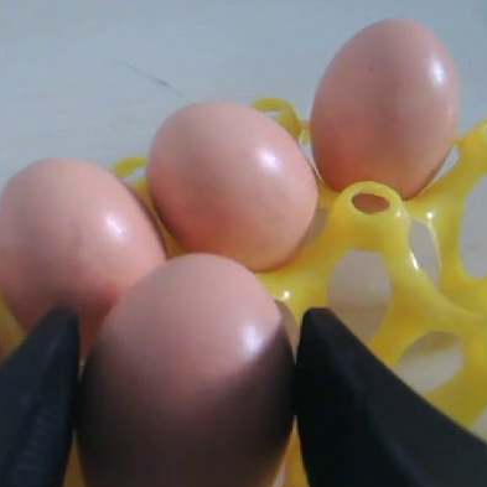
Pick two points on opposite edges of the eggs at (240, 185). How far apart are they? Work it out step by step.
True size ≈ 4.7 cm
Endpoints: (149, 157), (316, 209)
Size in pixels = √((316 - 149)² + (209 - 157)²) = 175 px
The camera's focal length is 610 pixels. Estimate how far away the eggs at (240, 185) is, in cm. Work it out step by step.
Distance from the camera = focal length × true size / size in pixels = 610 × 4.7 / 175 = 16.4 cm
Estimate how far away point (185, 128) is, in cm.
16.0
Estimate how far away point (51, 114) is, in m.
0.266
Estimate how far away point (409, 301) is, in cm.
14.8
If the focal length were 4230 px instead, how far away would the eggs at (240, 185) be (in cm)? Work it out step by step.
Distance from the camera = focal length × true size / size in pixels = 4230 × 4.7 / 175 = 113.6 cm
